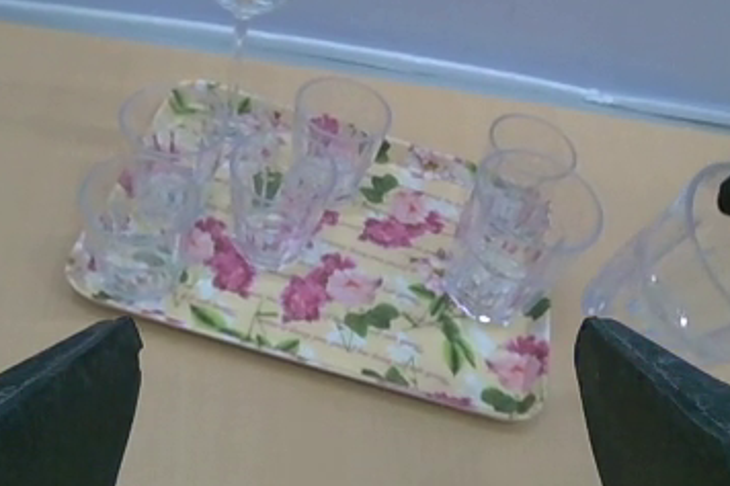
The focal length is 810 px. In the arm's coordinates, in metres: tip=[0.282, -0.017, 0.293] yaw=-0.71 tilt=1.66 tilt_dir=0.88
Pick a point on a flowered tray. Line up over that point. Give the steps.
Flowered tray: pixel (363, 310)
Going straight down, the gripper lands: below the image
Gap right in the image ≈ 0.055 m
Gap up in the image ≈ 0.232 m
Image right, in the arm's axes = (cos(yaw), sin(yaw)) = (cos(-0.71), sin(-0.71)) = (0.758, -0.652)
Image up, in the arm's axes = (-sin(yaw), cos(yaw)) = (0.652, 0.758)
Move = gap right × image right + gap up × image up = 0.055 × (0.758, -0.652) + 0.232 × (0.652, 0.758) = (0.193, 0.140) m
New position = tip + move = (0.282, -0.017) + (0.193, 0.140) = (0.475, 0.123) m
Distance to move = √(0.193² + 0.140²) = 0.238 m
Lined up already (within 0.02 m)? 0.238 ≥ 0.02, so no
